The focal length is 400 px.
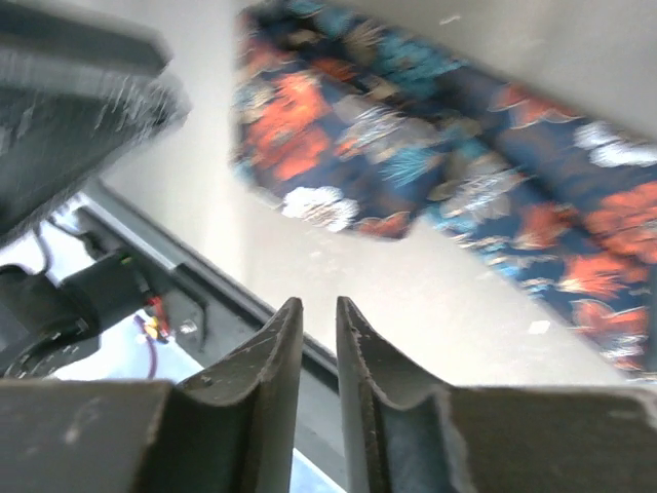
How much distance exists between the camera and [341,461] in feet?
1.162

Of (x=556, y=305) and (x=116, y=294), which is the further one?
(x=116, y=294)

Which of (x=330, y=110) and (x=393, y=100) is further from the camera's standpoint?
(x=393, y=100)

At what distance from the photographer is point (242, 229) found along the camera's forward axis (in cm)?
29.5

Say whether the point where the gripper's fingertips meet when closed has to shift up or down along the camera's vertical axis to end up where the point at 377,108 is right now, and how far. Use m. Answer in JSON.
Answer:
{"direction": "up", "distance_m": 0.069}

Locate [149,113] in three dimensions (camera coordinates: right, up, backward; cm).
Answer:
(-5.7, 4.3, -12.7)

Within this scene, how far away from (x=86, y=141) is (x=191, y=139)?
0.543 ft

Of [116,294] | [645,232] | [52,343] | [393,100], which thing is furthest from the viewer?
[116,294]

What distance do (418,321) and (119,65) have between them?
7.56 inches

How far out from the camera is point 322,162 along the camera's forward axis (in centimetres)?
15.6

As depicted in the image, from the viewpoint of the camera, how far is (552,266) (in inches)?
6.51

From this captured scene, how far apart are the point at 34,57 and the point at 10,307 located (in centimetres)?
28.7

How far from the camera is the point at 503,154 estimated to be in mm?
163

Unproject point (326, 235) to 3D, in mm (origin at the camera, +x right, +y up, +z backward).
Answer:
(-1, 9, -249)

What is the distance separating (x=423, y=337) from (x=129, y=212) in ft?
0.977

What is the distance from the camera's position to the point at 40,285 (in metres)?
0.335

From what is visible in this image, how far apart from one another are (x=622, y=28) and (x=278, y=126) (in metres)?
0.121

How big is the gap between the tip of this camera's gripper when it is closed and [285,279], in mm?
146

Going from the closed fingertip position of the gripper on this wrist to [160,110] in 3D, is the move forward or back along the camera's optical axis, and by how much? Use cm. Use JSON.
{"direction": "back", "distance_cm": 2.1}

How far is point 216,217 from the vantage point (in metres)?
0.307

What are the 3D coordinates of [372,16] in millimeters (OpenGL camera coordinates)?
(19, 101, -173)

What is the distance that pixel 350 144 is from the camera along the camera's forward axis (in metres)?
0.148

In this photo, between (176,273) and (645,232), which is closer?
(645,232)

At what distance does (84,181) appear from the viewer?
0.422ft

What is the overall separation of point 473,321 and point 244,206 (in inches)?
6.55

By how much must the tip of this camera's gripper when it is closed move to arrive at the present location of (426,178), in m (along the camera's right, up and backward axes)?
(0.042, 0.048, -0.008)

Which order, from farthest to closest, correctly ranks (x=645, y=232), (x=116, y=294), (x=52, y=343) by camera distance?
(x=116, y=294) > (x=52, y=343) > (x=645, y=232)
